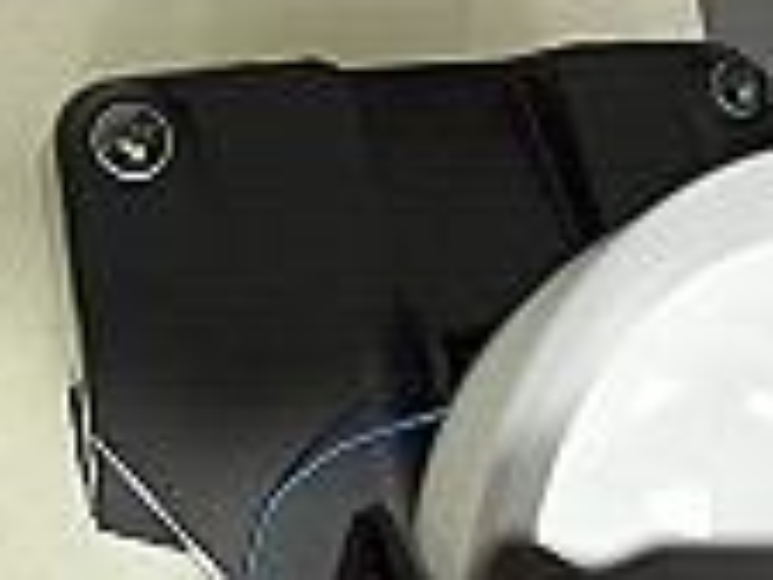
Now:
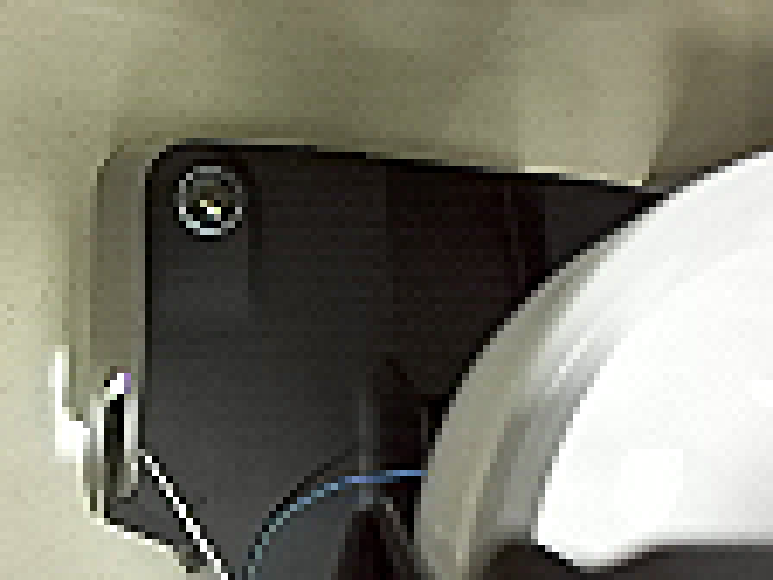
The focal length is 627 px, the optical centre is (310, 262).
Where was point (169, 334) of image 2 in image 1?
[109, 300]
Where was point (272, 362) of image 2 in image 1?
[240, 314]
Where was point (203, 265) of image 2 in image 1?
[134, 214]
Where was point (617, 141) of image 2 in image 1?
[671, 25]
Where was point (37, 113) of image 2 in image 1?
[1, 114]
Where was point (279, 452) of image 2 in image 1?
[264, 419]
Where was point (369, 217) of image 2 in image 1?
[337, 129]
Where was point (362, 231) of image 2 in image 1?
[331, 146]
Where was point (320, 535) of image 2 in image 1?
[331, 513]
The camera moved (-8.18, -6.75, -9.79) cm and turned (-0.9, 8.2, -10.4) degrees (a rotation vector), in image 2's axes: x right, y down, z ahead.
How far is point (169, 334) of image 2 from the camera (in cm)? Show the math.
In image 1: (109, 300)
Lens distortion: small
Without the rotation = (109, 300) rotated by (0.9, -8.2, 10.4) degrees = (2, 245)
Shift in x = 2 - 169 = -167 px
Pixels from centre = 2 - 310 = -308 px
Depth = (focal length × move right - pixels from centre × move ahead) / shift = (627 × (-8.18) - (-308) × (-9.79)) / (-167) = (-5128.86 - 3015.32) / (-167) = -8144.18 / (-167) = 48.8 cm
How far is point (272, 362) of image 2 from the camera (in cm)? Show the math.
In image 1: (240, 314)
Lens distortion: small
Without the rotation = (240, 314) rotated by (0.9, -8.2, 10.4) degrees = (140, 283)
Shift in x = 140 - 272 = -132 px
Pixels from centre = 140 - 310 = -170 px
Depth = (focal length × move right - pixels from centre × move ahead) / shift = (627 × (-8.18) - (-170) × (-9.79)) / (-132) = (-5128.86 - 1664.3) / (-132) = -6793.16 / (-132) = 51.5 cm
